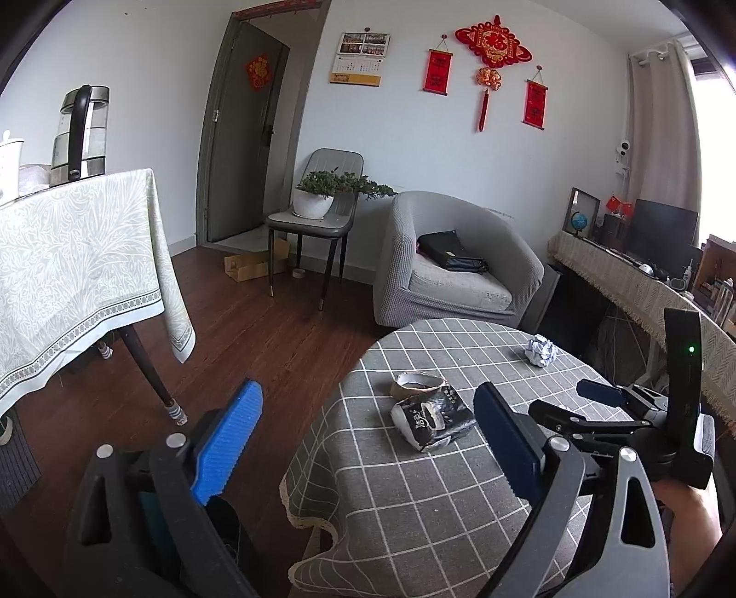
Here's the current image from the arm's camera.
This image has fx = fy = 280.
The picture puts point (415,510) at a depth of 17.4 cm.
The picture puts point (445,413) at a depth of 25.4 cm.
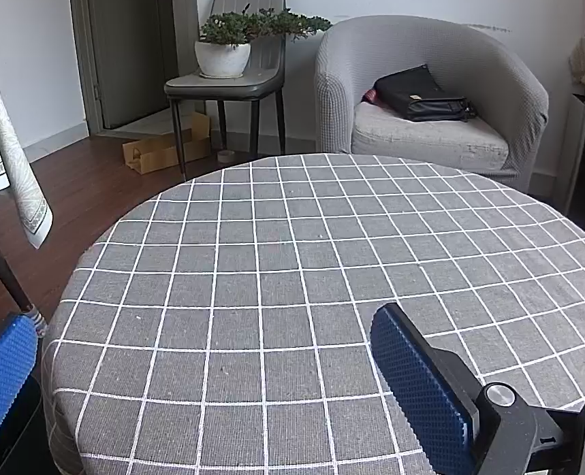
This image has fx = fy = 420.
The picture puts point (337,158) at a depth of 52.2 cm.
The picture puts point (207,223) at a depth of 37.9 cm.
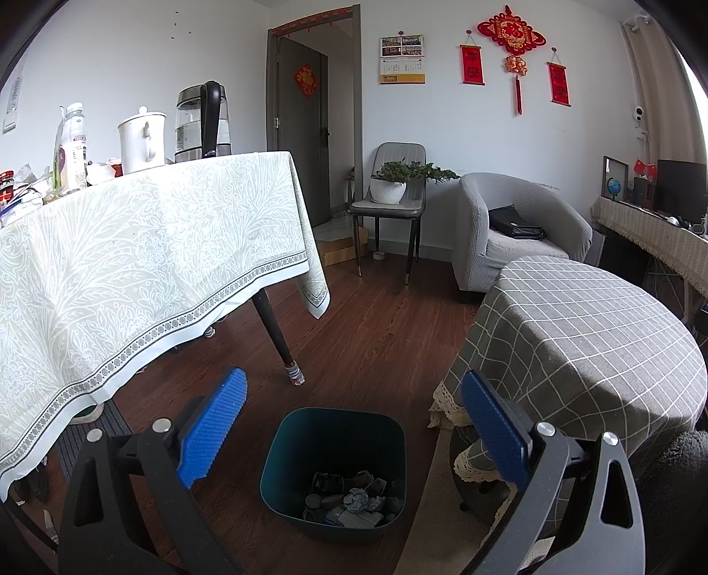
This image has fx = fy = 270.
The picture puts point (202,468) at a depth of 6.8 cm.
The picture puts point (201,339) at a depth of 110.4 cm.
